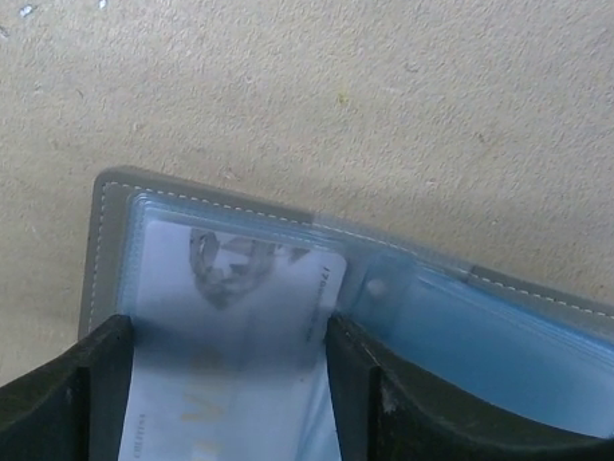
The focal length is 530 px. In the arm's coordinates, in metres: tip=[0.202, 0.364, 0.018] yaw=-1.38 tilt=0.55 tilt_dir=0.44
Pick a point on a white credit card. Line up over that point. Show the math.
White credit card: pixel (229, 310)
Spot straight below the gripper: (230, 327)
Offset right in the image ~ 0.000 m
Offset up in the image ~ 0.007 m
Image right, in the arm's axes = (cos(yaw), sin(yaw)) = (cos(-1.38), sin(-1.38)) = (0.190, -0.982)
Image up, in the arm's axes = (-sin(yaw), cos(yaw)) = (0.982, 0.190)
Move = offset right * image right + offset up * image up = 0.000 * (0.190, -0.982) + 0.007 * (0.982, 0.190) = (0.007, 0.001) m
Goal = tip + move = (0.202, 0.364) + (0.007, 0.001) = (0.209, 0.365) m
Length of the move = sqrt(0.007**2 + 0.001**2) = 0.007 m
Lined up to begin with (within 0.02 m)? 0.007 < 0.02, so yes
